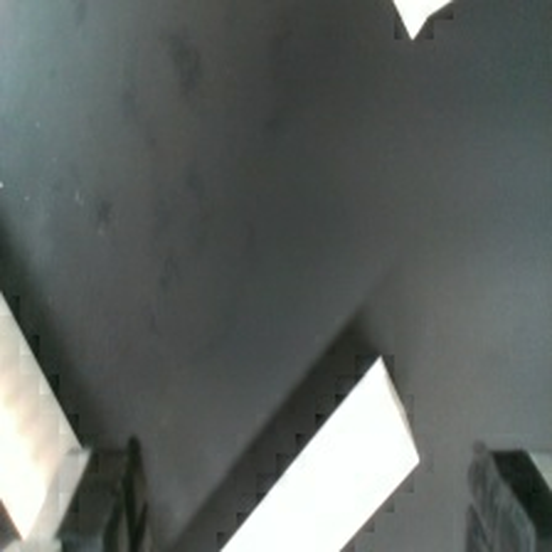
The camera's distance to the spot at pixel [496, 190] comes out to 0.19 m.
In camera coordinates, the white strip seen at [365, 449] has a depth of 0.18 m.
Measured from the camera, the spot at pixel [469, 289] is 0.19 m away.
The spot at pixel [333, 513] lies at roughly 0.18 m from the camera.
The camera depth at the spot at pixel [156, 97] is 0.19 m.
